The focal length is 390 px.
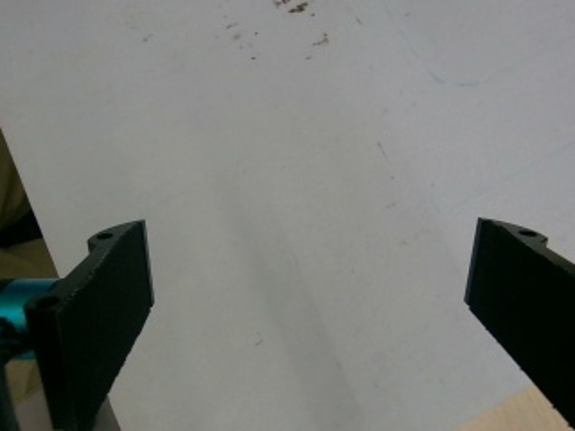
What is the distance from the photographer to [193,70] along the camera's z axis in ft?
0.942

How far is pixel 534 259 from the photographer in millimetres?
84

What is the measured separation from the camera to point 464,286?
272 millimetres

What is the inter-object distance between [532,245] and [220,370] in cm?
21.2

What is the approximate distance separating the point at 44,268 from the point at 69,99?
191 millimetres

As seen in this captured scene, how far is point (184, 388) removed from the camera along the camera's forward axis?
0.246 metres

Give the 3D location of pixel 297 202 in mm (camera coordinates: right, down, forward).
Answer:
(6, -9, 274)

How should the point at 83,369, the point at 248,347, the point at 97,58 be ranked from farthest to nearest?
the point at 97,58, the point at 248,347, the point at 83,369

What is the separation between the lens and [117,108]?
10.94 inches

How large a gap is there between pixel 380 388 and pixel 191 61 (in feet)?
0.870

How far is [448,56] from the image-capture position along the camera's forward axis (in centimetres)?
30.3

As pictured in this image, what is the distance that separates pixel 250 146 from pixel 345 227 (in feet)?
0.290

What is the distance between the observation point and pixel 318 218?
273 mm

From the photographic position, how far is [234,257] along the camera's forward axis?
0.866 feet

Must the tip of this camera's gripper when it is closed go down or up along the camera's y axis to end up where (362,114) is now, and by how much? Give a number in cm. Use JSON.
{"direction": "up", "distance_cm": 8.1}

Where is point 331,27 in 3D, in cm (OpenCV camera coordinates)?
(3.3, -14.4, 30.1)

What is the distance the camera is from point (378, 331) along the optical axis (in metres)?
0.262

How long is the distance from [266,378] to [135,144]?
18.4 centimetres

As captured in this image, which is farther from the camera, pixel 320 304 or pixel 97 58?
pixel 97 58

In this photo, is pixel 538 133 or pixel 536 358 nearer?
pixel 536 358

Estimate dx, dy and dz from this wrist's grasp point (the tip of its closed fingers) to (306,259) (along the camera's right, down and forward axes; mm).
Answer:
(10, 23, 155)

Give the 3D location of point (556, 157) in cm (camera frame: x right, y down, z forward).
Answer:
(19.6, -4.3, 29.4)

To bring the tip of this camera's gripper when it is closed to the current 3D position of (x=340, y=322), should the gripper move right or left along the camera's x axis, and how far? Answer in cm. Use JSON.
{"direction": "right", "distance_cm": 3.2}

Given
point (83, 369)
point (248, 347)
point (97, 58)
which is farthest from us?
point (97, 58)

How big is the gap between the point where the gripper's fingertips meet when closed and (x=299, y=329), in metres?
0.161

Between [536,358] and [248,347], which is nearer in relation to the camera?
[536,358]

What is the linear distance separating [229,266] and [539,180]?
231mm
